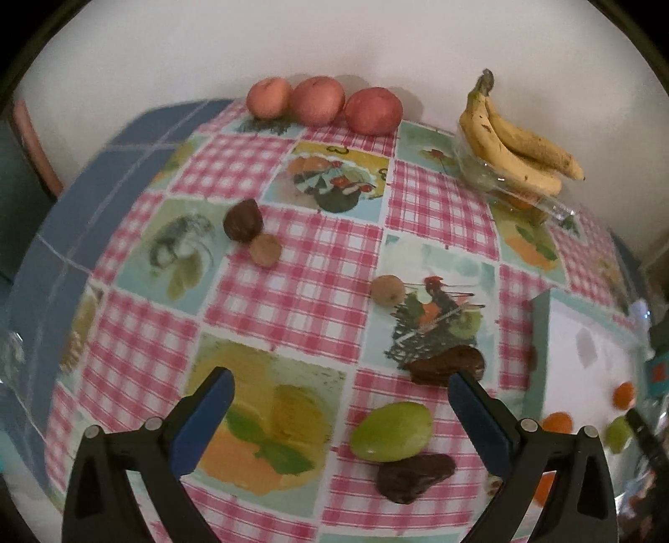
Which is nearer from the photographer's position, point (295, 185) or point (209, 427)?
point (209, 427)

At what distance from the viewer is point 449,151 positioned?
1.008ft

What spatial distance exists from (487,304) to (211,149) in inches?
14.26

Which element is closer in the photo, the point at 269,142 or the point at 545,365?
the point at 545,365

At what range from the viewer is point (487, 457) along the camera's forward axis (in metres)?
0.064

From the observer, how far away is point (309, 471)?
14.2 centimetres

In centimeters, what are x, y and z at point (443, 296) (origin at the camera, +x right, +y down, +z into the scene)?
(8.8, 0.2, 20.4)

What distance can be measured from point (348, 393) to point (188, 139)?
0.385 m

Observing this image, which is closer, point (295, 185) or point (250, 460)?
point (250, 460)

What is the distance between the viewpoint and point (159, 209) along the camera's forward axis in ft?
0.725

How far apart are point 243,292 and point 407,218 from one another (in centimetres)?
16.2

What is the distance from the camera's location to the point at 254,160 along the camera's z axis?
25.4 centimetres

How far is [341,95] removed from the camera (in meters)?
0.266

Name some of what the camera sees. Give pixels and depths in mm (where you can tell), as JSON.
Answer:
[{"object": "green mango", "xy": [391, 432], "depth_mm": 130}, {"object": "checked tablecloth", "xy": [301, 258], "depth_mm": 208}, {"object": "dark round fruit", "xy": [243, 226], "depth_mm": 190}, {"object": "clear plastic container", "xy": [527, 201]}, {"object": "small tan fruit", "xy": [388, 290], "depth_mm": 184}, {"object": "dark brown fruit", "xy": [414, 476], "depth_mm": 117}]

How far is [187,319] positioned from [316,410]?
121 mm

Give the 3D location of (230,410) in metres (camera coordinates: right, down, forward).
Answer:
(-0.075, 0.081, 0.154)

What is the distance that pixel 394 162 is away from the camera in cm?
27.3

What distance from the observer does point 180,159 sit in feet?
0.838
